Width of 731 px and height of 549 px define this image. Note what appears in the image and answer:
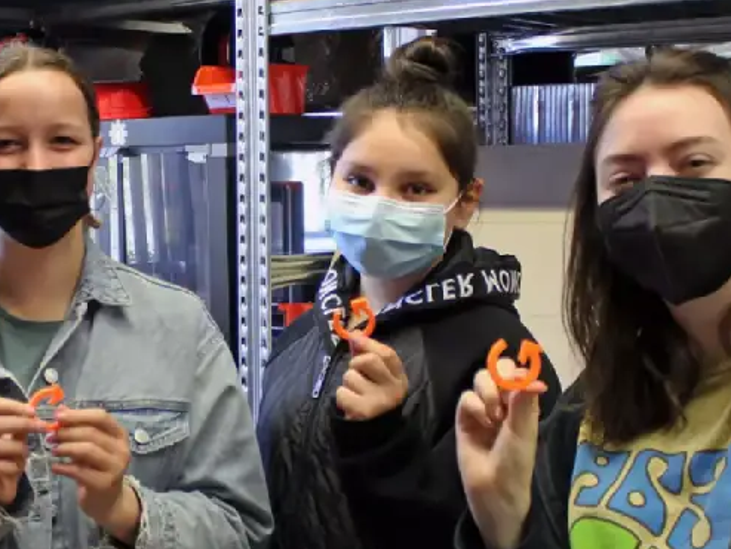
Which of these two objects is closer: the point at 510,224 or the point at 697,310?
the point at 697,310

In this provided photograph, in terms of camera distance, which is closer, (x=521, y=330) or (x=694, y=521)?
(x=694, y=521)

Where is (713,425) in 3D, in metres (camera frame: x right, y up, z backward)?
(0.36, -0.16, -1.42)

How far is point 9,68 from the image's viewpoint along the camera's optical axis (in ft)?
5.23

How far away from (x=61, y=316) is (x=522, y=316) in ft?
3.19

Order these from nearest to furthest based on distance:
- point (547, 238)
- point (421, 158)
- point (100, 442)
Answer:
1. point (100, 442)
2. point (421, 158)
3. point (547, 238)

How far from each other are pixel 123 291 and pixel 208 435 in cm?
21

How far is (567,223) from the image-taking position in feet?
7.21

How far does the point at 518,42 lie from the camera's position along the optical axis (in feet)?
9.35

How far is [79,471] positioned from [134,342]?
0.84 feet

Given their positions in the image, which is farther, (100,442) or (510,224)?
(510,224)

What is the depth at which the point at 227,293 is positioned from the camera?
2.49 meters

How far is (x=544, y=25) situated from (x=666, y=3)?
495 millimetres

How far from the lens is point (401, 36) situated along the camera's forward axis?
284 centimetres

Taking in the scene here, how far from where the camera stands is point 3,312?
1.61 metres

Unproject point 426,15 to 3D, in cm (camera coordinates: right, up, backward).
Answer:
(10, 44, -221)

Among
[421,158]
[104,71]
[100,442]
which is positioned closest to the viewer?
[100,442]

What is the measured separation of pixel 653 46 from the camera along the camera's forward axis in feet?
8.92

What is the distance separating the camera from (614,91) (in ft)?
4.98

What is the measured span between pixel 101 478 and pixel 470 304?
0.59 m

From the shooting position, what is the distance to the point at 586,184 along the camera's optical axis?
5.10 feet

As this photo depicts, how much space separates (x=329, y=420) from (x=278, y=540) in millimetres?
191

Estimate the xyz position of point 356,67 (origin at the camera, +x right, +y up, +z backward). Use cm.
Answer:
(-2, 45, -280)
